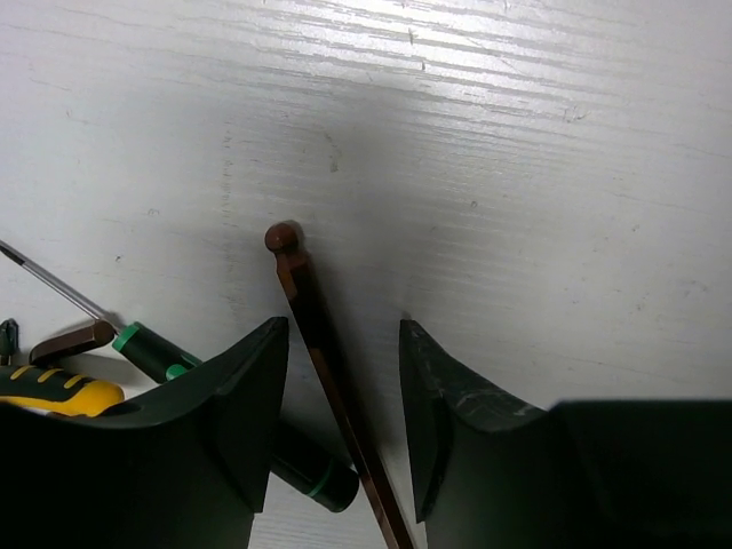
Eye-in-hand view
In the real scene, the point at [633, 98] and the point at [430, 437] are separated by 10.8 cm, point to point.
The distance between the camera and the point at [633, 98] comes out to 12.3 cm.
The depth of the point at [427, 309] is 14.7 cm.
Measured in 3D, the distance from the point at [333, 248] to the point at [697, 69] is 11.1 cm.
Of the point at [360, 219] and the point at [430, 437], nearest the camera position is the point at [430, 437].
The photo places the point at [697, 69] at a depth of 11.9 cm.
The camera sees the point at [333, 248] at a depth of 14.1 cm.
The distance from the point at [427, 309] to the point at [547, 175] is 5.4 cm.
